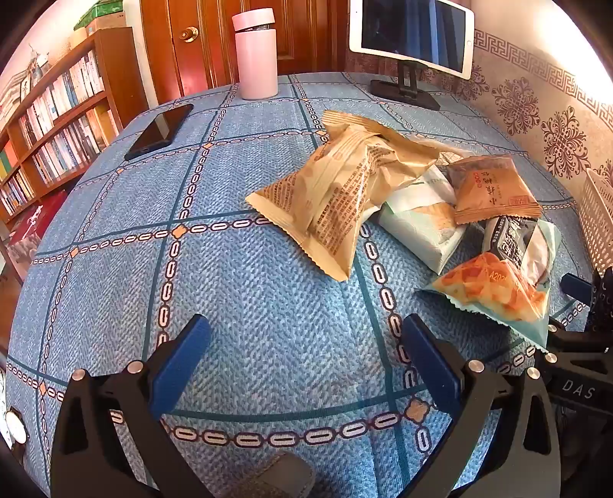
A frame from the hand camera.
Query: Please determine how far apart the point at [162, 339] and the orange-brown packet at [494, 191] are. Not visible? Then just say 'skip'.
Result: 223 mm
Query: Is the camera closer to the white-green packet at [417, 226] than to the point at [296, 343]? Yes or no? Not visible? Then just say 'skip'.
Result: No
Query: Point to a tan packet, then give the depth in millimetres. Not visible? Then just say 'skip'.
Result: [337, 191], 112 mm
Query: At which pixel can you see a black phone, and how far away, in millimetres? Not visible? Then just say 'skip'.
Result: [159, 131], 261 mm
Query: Quick one: depth of the point at [332, 398]?
Result: 89 mm
